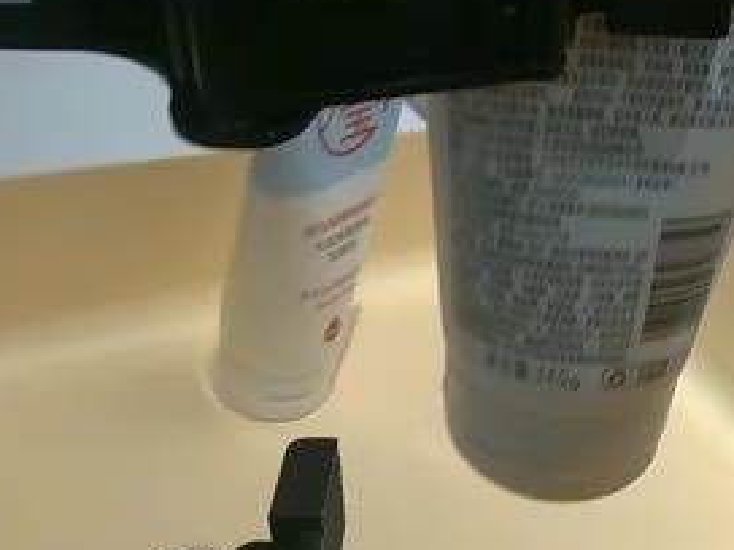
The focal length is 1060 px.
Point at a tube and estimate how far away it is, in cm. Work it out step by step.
Position in the image: (287, 316)
Endpoints: (237, 241), (361, 268)
Apparent span = sqrt((361 - 237)**2 + (268 - 241)**2) = 127 px
True span ~ 4.7 cm
Distance = focal length * true span / apparent span = 1060 * 4.7 / 127 = 39.2 cm
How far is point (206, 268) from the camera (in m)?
0.45
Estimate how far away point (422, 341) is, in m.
0.49
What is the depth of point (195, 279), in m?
0.45
